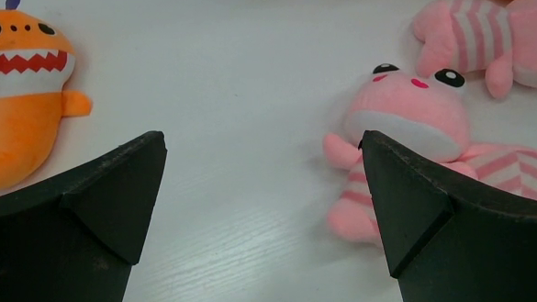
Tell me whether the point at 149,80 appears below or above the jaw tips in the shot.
above
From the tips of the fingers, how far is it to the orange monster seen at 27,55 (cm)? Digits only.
36.2
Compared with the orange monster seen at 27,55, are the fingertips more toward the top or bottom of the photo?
bottom
